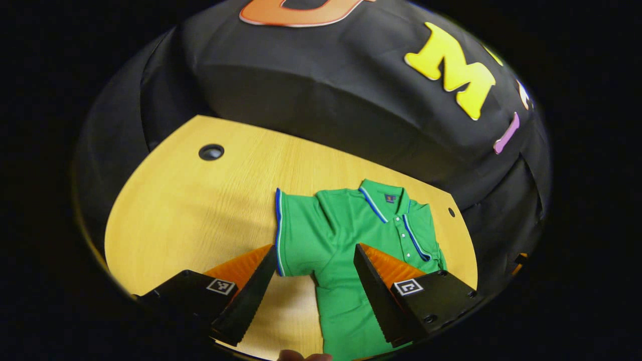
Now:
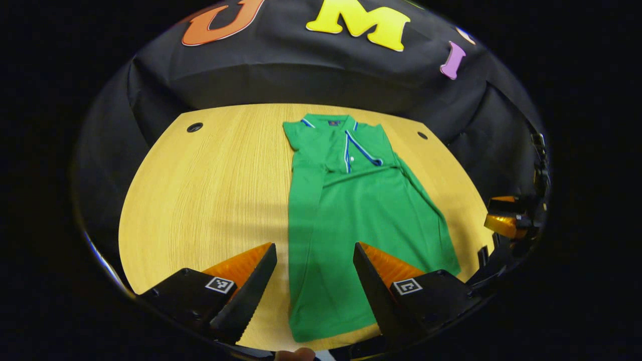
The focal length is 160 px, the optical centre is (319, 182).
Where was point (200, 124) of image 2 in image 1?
[220, 147]
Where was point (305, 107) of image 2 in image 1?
[358, 163]
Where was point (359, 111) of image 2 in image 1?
[407, 179]
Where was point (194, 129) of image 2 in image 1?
[211, 151]
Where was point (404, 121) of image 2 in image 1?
[438, 192]
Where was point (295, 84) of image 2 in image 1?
[360, 130]
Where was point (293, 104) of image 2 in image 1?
[346, 155]
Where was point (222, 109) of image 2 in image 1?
[254, 130]
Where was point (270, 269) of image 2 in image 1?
on the gripper
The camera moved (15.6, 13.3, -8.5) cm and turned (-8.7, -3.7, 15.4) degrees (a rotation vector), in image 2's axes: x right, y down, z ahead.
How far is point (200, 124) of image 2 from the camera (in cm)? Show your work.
Match in image 1: (220, 147)
Lens distortion: too large to triangulate
Depth ≈ 35.4 cm
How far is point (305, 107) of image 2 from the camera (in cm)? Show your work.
Match in image 1: (358, 163)
Lens distortion: too large to triangulate
Depth ≈ 49.3 cm
